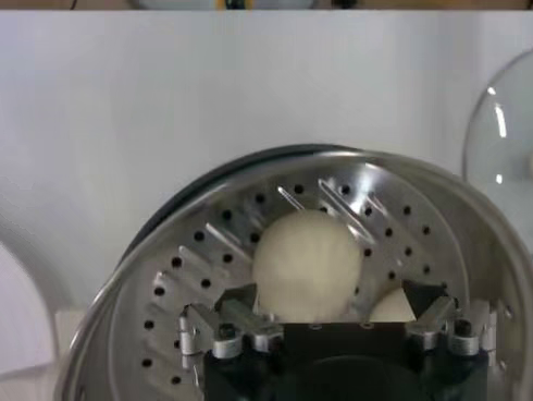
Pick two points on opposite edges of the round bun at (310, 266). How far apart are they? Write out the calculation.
Physical span ≈ 7.3 cm
Edges: (252, 266), (362, 266)
Span in pixels = 362 - 252 = 110 px
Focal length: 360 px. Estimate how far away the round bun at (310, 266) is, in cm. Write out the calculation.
Depth = focal length * physical span / span in pixels = 360 * 7.3 / 110 = 23.9 cm
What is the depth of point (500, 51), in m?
0.450
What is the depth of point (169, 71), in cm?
35.4
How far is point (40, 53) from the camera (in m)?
0.322
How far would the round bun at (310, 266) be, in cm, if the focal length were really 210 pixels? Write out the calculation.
Depth = focal length * physical span / span in pixels = 210 * 7.3 / 110 = 13.9 cm
